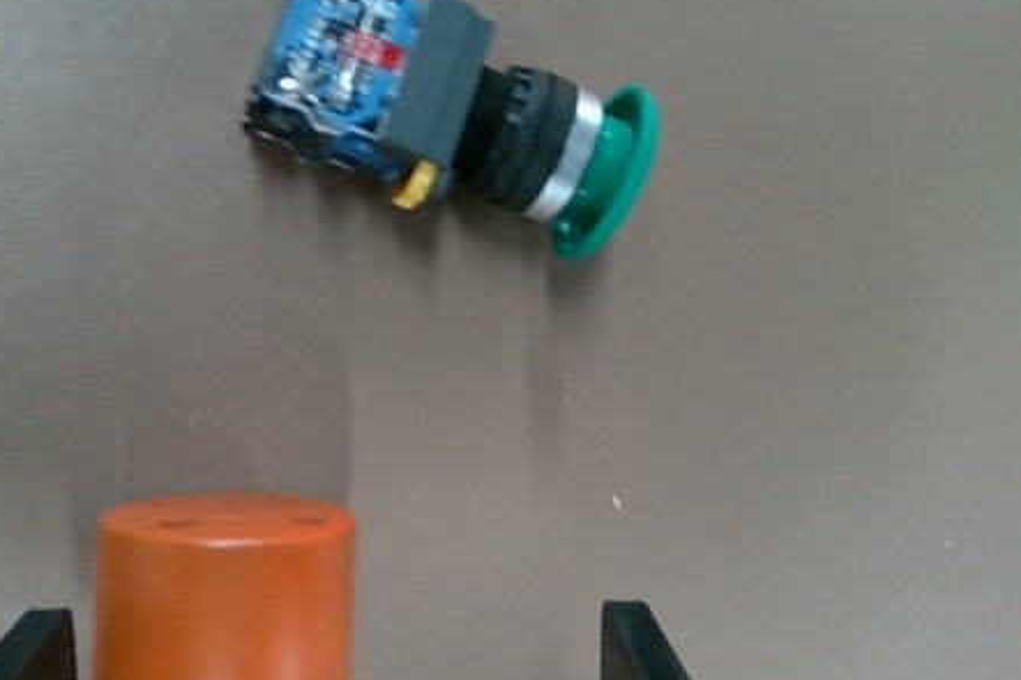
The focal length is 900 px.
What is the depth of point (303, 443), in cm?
18.4
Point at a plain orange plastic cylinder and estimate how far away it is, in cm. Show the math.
Position in the image: (224, 588)
Endpoints: (95, 660), (349, 669)
Size in the image = √((349 − 95)² + (669 − 660)²) = 254 px
Real size ≈ 3.9 cm
Depth = focal length × real size ÷ size in the image = 900 × 3.9 ÷ 254 = 13.8 cm
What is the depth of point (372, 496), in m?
0.187
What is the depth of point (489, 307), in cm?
19.9
